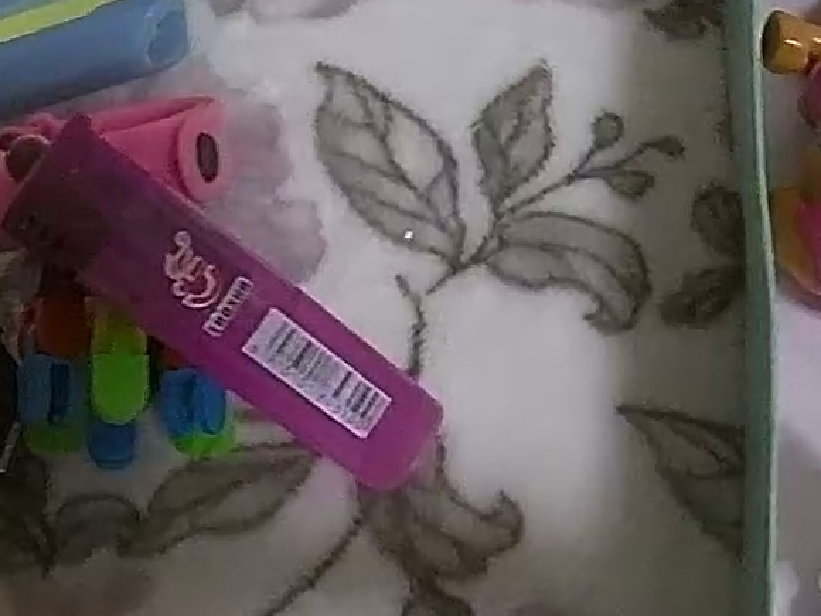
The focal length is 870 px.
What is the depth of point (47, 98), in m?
0.18
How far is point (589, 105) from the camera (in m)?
0.17
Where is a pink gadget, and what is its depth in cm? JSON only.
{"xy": [89, 213], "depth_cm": 11.7}
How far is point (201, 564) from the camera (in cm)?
15.3
